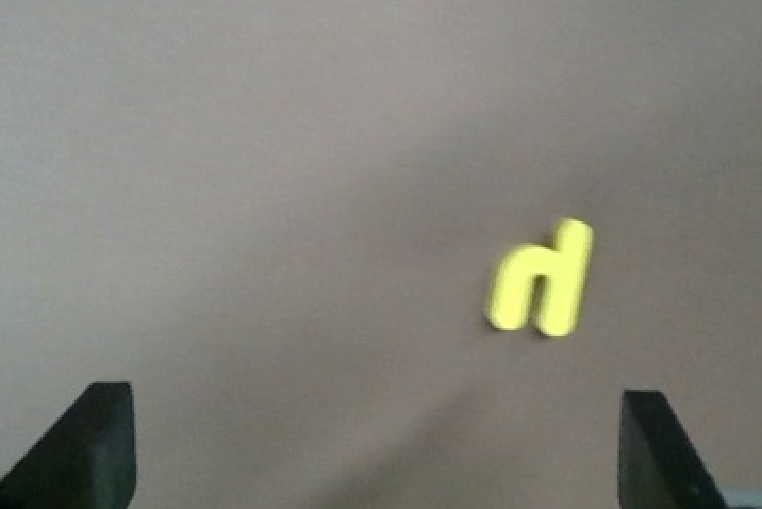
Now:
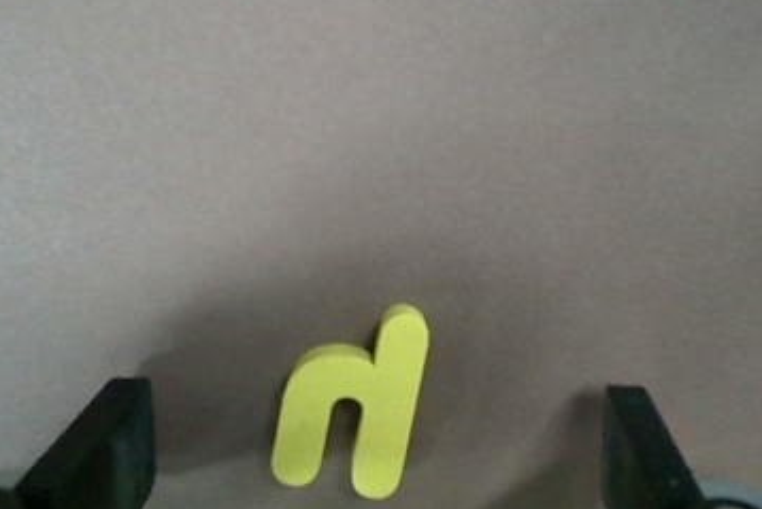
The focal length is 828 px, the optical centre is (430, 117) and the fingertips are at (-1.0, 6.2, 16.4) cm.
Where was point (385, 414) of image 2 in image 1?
[566, 283]
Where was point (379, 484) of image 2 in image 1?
[562, 327]
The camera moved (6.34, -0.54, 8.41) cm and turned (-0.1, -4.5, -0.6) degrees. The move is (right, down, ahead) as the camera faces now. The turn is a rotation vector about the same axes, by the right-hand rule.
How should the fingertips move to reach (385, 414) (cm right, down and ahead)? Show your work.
In image 1: (566, 283)
Lens distortion: small
Without the rotation = (566, 283) rotated by (0.1, 4.5, 0.6) degrees = (632, 286)
Shift in x = 632 - 385 = 247 px
Pixels from centre = 632 - 430 = 202 px
Depth = (focal length * move right - pixels from centre * move ahead) / shift = (828 * 6.34 - 202 * 8.41) / 247 = (5249.52 - 1698.82) / 247 = 3550.7 / 247 = 14.4 cm
Right of the camera = (x - centre x) * depth / focal length = (385 - 430) * 14.4 / 828 = -0.8 cm
Down from the camera = (y - centre y) * depth / focal length = (414 - 117) * 14.4 / 828 = 5.2 cm
Offset = (right, down, depth) - fingertips = (-0.8, 5.2, 14.4) - (-1.0, 6.2, 16.4) = (0.2, -1.0, -2.0) cm
Between the fingers? maybe
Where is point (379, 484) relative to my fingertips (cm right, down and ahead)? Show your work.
In image 1: (562, 327)
Lens distortion: small
Without the rotation = (562, 327) rotated by (0.1, 4.5, 0.6) degrees = (627, 330)
Shift in x = 627 - 379 = 248 px
Pixels from centre = 627 - 430 = 197 px
Depth = (focal length * move right - pixels from centre * move ahead) / shift = (828 * 6.34 - 197 * 8.41) / 248 = (5249.52 - 1656.77) / 248 = 3592.75 / 248 = 14.5 cm
Right of the camera = (x - centre x) * depth / focal length = (379 - 430) * 14.5 / 828 = -0.9 cm
Down from the camera = (y - centre y) * depth / focal length = (484 - 117) * 14.5 / 828 = 6.4 cm
Offset = (right, down, depth) - fingertips = (-0.9, 6.4, 14.5) - (-1.0, 6.2, 16.4) = (0.1, 0.2, -1.9) cm
Between the fingers? yes
